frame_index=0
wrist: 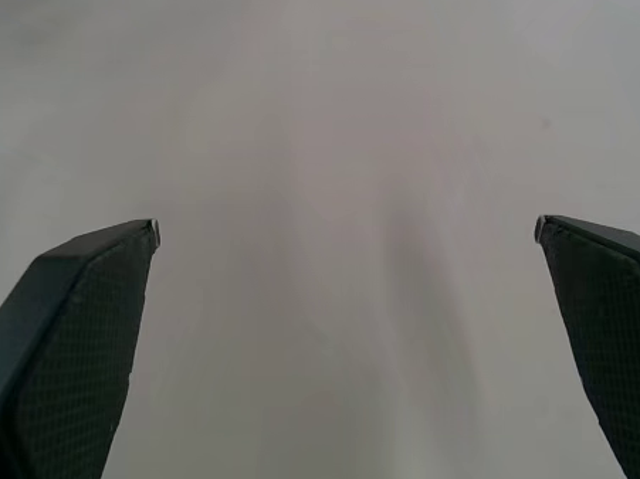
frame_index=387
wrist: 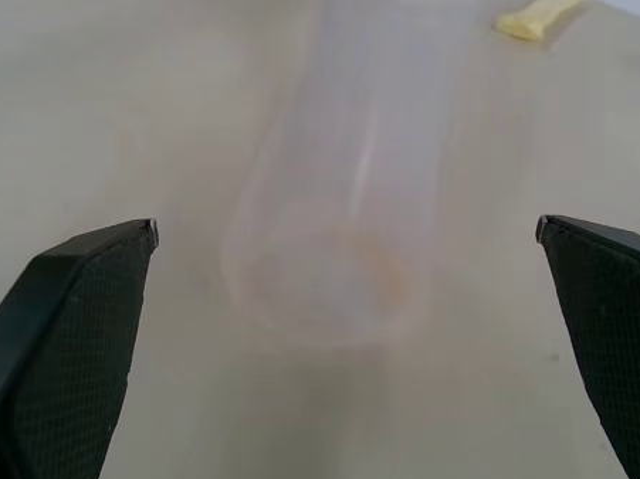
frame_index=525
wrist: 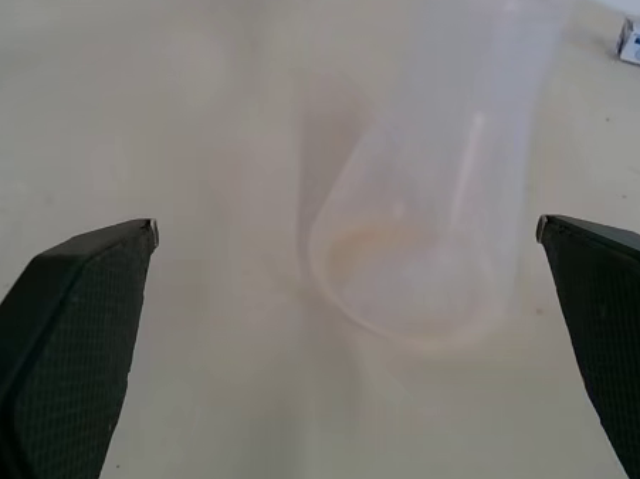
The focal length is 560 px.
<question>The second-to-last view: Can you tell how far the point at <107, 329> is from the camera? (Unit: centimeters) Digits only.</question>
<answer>7.7</answer>
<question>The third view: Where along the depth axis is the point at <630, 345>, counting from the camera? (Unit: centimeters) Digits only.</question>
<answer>7.4</answer>
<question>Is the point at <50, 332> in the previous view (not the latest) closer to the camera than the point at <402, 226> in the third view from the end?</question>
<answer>Yes</answer>
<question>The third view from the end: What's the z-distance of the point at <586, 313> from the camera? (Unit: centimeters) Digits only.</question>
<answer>8.5</answer>
